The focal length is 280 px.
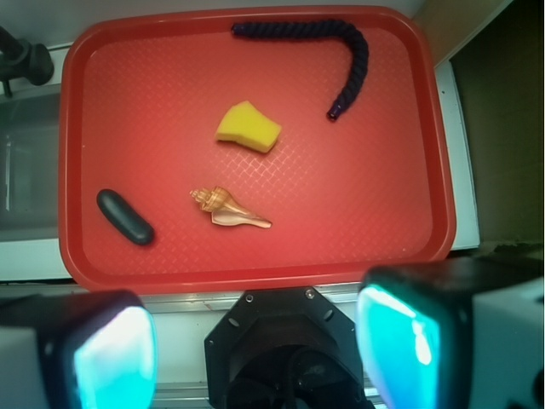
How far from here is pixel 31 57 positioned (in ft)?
0.93

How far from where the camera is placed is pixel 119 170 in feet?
0.97

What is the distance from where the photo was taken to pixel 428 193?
0.30 meters

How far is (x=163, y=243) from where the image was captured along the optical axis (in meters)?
0.29

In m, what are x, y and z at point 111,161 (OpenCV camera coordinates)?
(-0.159, -0.051, 0.297)

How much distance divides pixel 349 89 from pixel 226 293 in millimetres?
250

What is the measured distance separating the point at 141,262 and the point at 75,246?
7.1cm

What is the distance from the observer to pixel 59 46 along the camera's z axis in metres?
0.31

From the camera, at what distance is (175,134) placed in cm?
30.0

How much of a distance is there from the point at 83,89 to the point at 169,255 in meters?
0.21

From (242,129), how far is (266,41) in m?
0.11

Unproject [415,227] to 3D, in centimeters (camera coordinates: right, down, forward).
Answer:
(16.6, 2.1, 29.3)

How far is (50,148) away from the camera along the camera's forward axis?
30.0 cm

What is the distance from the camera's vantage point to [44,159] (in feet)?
0.98

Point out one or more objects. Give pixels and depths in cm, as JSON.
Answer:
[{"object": "pickle", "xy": [125, 216], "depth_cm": 27.8}]
